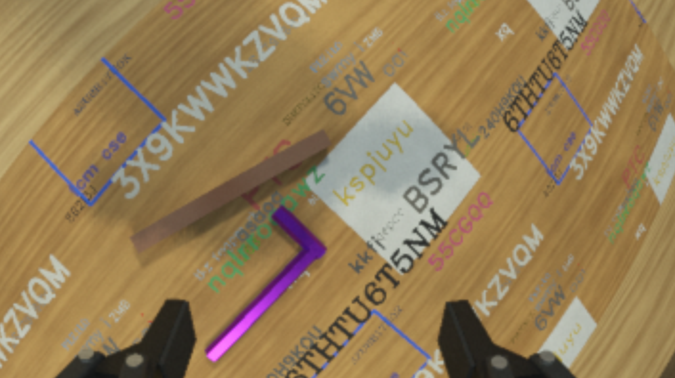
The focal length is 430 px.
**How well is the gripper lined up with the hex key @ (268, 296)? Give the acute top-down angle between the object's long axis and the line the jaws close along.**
46 deg.

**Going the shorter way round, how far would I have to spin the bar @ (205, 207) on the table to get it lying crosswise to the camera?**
29 deg.

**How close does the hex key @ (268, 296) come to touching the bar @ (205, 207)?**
0.5 inches.

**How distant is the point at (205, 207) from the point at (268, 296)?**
2.1 inches.

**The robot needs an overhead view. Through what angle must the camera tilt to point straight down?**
15 deg.

